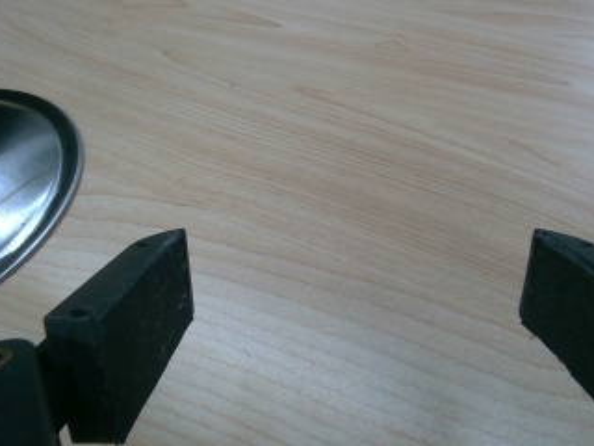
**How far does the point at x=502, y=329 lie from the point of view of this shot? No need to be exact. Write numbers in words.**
one hundred forty-four millimetres

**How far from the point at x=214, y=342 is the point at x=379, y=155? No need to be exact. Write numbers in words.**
one hundred fourteen millimetres

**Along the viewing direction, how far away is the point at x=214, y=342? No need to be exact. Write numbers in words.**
one hundred fifty millimetres

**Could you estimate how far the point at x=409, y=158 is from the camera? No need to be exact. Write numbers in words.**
one hundred ninety-two millimetres

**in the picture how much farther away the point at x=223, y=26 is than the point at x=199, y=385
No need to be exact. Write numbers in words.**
one hundred twenty-three millimetres

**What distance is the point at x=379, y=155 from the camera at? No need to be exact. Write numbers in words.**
one hundred ninety-five millimetres

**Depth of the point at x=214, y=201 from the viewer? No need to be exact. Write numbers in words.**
one hundred eighty-six millimetres

